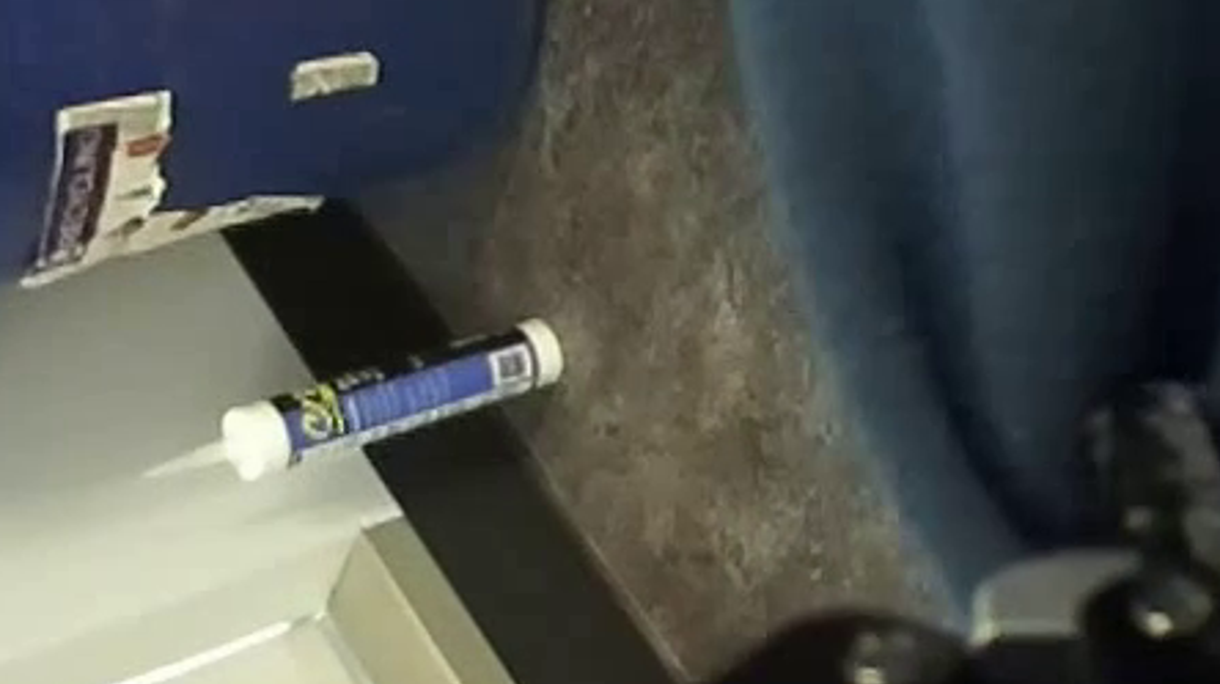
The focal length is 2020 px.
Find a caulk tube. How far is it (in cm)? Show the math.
Location: (366, 405)
Edge pixels: (224, 450), (560, 346)
Size in the image = √((560 - 224)² + (450 - 346)²) = 352 px
Actual size ≈ 30.0 cm
Depth = focal length × actual size / size in the image = 2020 × 30.0 / 352 = 172.2 cm
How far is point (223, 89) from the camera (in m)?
1.519
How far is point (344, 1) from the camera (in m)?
1.569
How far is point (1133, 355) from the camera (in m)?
0.171
